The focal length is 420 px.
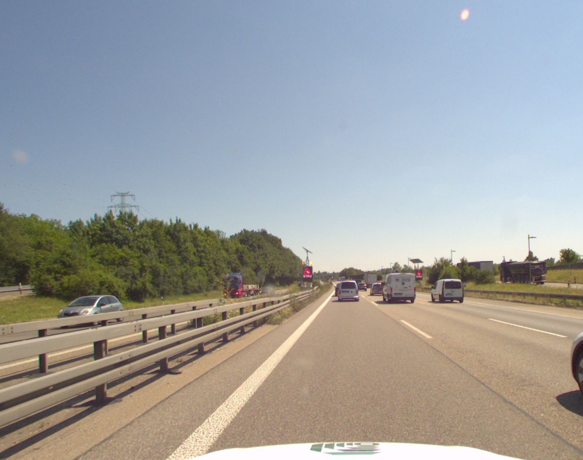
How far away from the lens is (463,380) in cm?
602

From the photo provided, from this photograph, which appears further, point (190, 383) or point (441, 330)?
point (441, 330)

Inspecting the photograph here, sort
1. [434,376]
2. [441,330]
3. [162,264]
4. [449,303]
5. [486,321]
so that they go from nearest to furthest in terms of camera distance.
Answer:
[434,376], [441,330], [486,321], [449,303], [162,264]

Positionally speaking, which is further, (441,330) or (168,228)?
(168,228)

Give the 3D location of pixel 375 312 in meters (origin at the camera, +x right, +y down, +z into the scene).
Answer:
(4.38, 4.20, 21.08)

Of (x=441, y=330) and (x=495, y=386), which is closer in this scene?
(x=495, y=386)

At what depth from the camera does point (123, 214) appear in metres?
67.4

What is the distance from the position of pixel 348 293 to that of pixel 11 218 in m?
54.2

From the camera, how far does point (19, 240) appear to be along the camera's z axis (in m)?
64.3

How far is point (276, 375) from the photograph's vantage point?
6992mm

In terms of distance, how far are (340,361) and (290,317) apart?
37.3 ft

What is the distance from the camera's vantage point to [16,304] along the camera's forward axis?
40816mm

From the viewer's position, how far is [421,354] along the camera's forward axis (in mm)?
8401

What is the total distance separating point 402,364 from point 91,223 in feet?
215

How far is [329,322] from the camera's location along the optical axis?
16.4 meters

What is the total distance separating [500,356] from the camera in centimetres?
796

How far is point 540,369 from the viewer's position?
6.59 metres

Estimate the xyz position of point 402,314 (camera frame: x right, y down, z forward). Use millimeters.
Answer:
(5292, 3941, 19184)

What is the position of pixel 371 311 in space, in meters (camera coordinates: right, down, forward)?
(4.48, 4.40, 22.57)

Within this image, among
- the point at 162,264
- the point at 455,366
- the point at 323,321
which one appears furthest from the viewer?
the point at 162,264

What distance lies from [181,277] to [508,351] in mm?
67757

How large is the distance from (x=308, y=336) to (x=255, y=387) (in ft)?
20.0

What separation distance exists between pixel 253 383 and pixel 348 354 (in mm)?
3073
